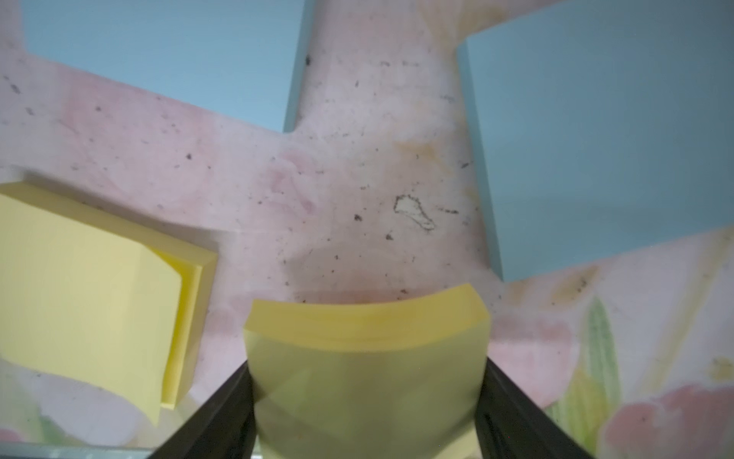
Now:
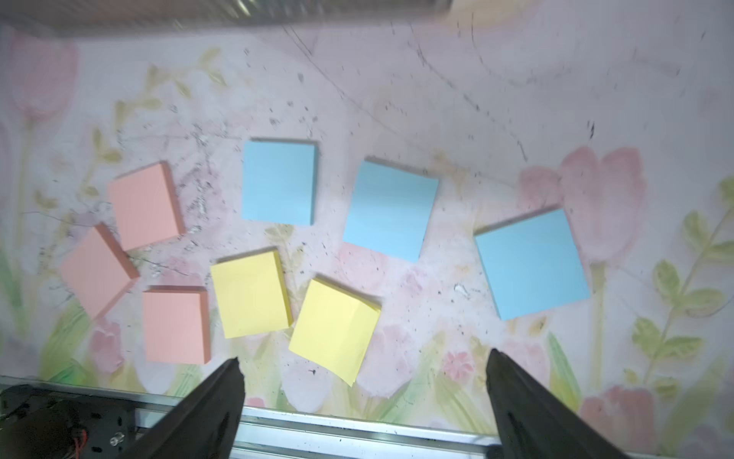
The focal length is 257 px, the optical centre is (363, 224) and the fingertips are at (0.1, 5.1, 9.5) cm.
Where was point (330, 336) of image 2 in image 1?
[90, 324]
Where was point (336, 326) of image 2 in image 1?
[101, 300]
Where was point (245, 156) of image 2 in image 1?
out of view
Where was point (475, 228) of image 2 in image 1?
[464, 19]
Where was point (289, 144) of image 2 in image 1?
out of view
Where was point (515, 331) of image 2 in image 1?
[522, 298]
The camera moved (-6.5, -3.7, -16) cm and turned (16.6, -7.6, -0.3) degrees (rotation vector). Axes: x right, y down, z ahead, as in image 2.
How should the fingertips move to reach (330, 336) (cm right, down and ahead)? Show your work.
In image 1: (90, 324)
Lens distortion: small
With the camera's turn undone = (90, 324) rotated by (-16.6, 7.6, 0.3) degrees = (118, 401)
Disparity in x = 118 − 330 = -212 px
Pixels from centre = 118 − 363 = -245 px
Depth = (focal length × move right − pixels from centre × move ahead) / disparity = (257 × (-6.5) − (-245) × (-16)) / (-212) = (-1670.5 − 3920) / (-212) = -5590.5 / (-212) = 26.4 cm
Right of the camera ≈ -3.4 cm
Down from the camera ≈ 10.7 cm
Offset = (right, down, depth) − fingertips = (-3.4, 10.7, 26.4) − (0.1, 5.1, 9.5) = (-3.5, 5.6, 16.9) cm
Would closing now pinch that exact spot? no
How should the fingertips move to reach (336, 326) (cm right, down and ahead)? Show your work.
In image 1: (101, 300)
Lens distortion: small
With the camera's turn undone = (101, 300) rotated by (-16.6, 7.6, 0.3) degrees = (135, 374)
Disparity in x = 135 − 336 = -201 px
Pixels from centre = 135 − 363 = -228 px
Depth = (focal length × move right − pixels from centre × move ahead) / disparity = (257 × (-6.5) − (-228) × (-16)) / (-201) = (-1670.5 − 3648) / (-201) = -5318.5 / (-201) = 26.5 cm
Right of the camera ≈ -2.8 cm
Down from the camera ≈ 9.8 cm
Offset = (right, down, depth) − fingertips = (-2.8, 9.8, 26.5) − (0.1, 5.1, 9.5) = (-2.9, 4.7, 17.0) cm
Would closing now pinch that exact spot? no
